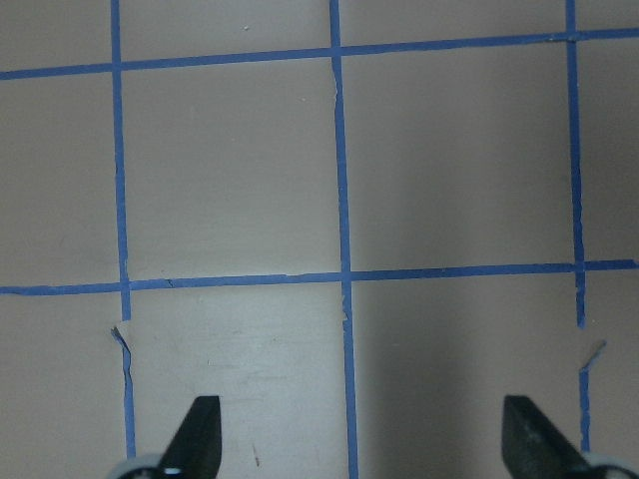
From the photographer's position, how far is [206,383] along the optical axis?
1.641 ft

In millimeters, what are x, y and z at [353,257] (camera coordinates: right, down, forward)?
(32, 20, 491)

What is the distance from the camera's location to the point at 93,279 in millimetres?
507

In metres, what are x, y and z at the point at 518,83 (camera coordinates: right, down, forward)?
(0.203, -0.163, 0.482)

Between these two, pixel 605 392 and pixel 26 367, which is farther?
pixel 26 367

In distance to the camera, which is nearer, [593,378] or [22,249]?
[593,378]

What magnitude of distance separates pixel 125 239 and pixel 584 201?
490mm

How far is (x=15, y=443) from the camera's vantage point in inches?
20.14

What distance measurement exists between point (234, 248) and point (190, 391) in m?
0.162

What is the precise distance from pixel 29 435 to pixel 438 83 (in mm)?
591

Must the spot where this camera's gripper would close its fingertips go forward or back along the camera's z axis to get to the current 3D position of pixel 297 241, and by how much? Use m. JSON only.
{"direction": "forward", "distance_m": 0.334}

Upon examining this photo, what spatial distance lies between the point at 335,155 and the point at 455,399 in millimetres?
288

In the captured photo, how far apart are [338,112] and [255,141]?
95 millimetres

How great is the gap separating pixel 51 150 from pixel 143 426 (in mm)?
321

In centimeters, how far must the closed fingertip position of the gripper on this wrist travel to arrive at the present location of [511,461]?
5.0

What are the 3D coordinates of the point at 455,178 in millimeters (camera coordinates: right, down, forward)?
(139, -64, 485)

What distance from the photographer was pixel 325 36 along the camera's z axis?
493mm

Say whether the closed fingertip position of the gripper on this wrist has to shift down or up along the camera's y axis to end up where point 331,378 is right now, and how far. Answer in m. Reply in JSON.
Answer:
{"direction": "down", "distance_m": 0.091}

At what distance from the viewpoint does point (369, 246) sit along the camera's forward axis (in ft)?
1.609

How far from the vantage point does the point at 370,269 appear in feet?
1.609

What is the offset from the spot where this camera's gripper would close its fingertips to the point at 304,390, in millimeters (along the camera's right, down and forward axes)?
(-33, 104, 334)

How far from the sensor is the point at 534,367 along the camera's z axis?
0.481 meters

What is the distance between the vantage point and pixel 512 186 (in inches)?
18.98

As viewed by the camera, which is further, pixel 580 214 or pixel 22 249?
pixel 22 249

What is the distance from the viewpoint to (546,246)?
1.576 feet
